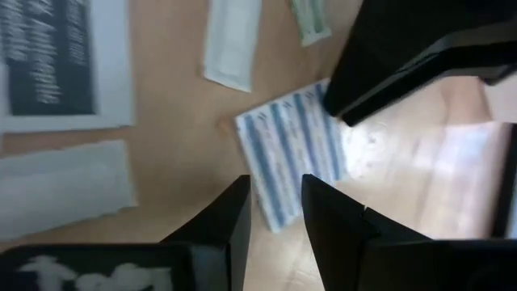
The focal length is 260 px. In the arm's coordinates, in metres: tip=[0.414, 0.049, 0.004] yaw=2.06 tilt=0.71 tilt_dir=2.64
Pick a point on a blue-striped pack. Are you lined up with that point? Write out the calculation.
Blue-striped pack: pixel (289, 133)
Spot straight below the gripper: (262, 184)
Error right in the image: about 0.016 m
Error up in the image: about 0.023 m
Image right, in the arm's axes = (cos(yaw), sin(yaw)) = (cos(2.06), sin(2.06)) = (-0.470, 0.883)
Image up, in the arm's axes = (-sin(yaw), cos(yaw)) = (-0.883, -0.470)
Move = error right * image right + error up * image up = 0.016 * (-0.470, 0.883) + 0.023 * (-0.883, -0.470) = (-0.028, 0.003) m
Goal = tip + move = (0.414, 0.049) + (-0.028, 0.003) = (0.386, 0.052) m
Distance to move = sqrt((-0.028)^2 + 0.003^2) = 0.028 m
Lined up (within 0.02 m)? 0.028 >= 0.02, so no
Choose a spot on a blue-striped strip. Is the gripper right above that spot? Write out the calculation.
Blue-striped strip: pixel (257, 145)
Spot straight below the gripper: (262, 184)
Error right in the image: about -0.004 m
Error up in the image: about 0.018 m
Image right, in the arm's axes = (cos(yaw), sin(yaw)) = (cos(2.06), sin(2.06)) = (-0.470, 0.883)
Image up, in the arm's axes = (-sin(yaw), cos(yaw)) = (-0.883, -0.470)
Move = error right * image right + error up * image up = -0.004 * (-0.470, 0.883) + 0.018 * (-0.883, -0.470) = (-0.014, -0.012) m
Goal = tip + move = (0.414, 0.049) + (-0.014, -0.012) = (0.400, 0.037) m
Distance to move = sqrt((-0.014)^2 + (-0.012)^2) = 0.018 m
Lined up (within 0.02 m)? 0.018 < 0.02, so yes
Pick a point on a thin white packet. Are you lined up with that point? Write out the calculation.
Thin white packet: pixel (234, 17)
Spot straight below the gripper: (262, 184)
Error right in the image: about -0.017 m
Error up in the image: about 0.070 m
Image right, in the arm's axes = (cos(yaw), sin(yaw)) = (cos(2.06), sin(2.06)) = (-0.470, 0.883)
Image up, in the arm's axes = (-sin(yaw), cos(yaw)) = (-0.883, -0.470)
Move = error right * image right + error up * image up = -0.017 * (-0.470, 0.883) + 0.070 * (-0.883, -0.470) = (-0.054, -0.048) m
Goal = tip + move = (0.414, 0.049) + (-0.054, -0.048) = (0.360, 0.001) m
Distance to move = sqrt((-0.054)^2 + (-0.048)^2) = 0.072 m
Lined up (within 0.02 m)? 0.072 >= 0.02, so no
